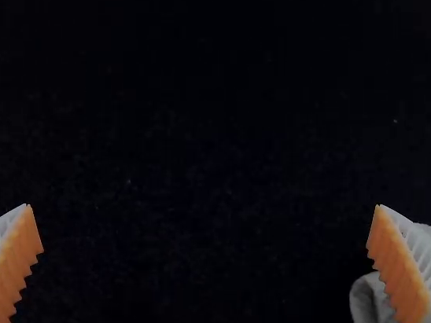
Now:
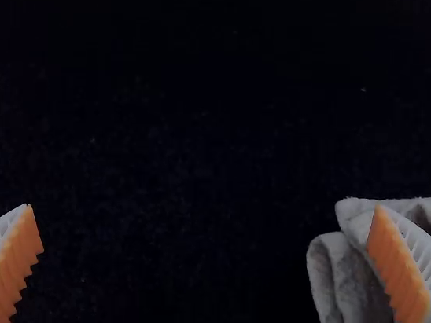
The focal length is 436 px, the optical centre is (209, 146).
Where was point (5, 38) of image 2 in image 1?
[23, 64]
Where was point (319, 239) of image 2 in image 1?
[364, 279]
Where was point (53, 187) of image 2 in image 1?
[89, 233]
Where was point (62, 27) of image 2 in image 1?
[85, 53]
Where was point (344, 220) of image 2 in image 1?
hidden
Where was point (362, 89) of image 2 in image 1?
[395, 119]
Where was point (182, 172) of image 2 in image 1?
[225, 215]
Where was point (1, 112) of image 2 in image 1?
[24, 149]
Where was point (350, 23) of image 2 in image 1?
[379, 50]
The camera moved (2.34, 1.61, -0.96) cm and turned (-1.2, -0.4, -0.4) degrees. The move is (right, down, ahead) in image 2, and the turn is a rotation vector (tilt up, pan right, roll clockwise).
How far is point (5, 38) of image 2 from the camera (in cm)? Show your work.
Match in image 1: (23, 64)
Lens distortion: too large to triangulate
Depth by eye ≈ 25.6 cm
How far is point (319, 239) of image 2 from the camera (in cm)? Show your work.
Match in image 1: (364, 279)
Lens distortion: too large to triangulate
Depth by eye ≈ 19.6 cm
